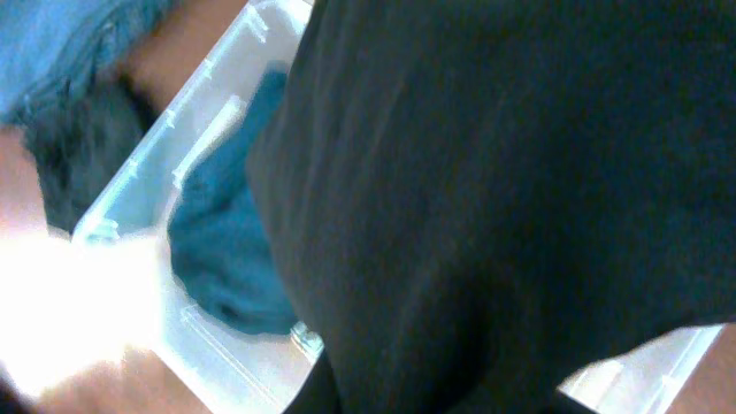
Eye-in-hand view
Depth-wise, which is further back, the surface at 38,223 or the surface at 181,239? Return JSON.
=> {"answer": "surface at 38,223"}
Depth-wise, which is further back, the surface at 59,120 or the surface at 271,298? Return JSON.
=> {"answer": "surface at 59,120"}
Is the surface at 55,253 less than 80 centimeters out from the lens? Return JSON.
=> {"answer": true}
Give the depth of the surface at 23,77 relative to the camera. Give it in centimetres. Return JSON.
=> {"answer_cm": 46.1}
The surface at 150,45 is how far from the camera? Give it in centimetres. Return JSON.
=> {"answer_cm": 50.3}
If you measured straight from the surface at 150,45 to the surface at 271,298 with a ruler, what would you get? Give it in centimetres. Return JSON.
=> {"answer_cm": 40.7}
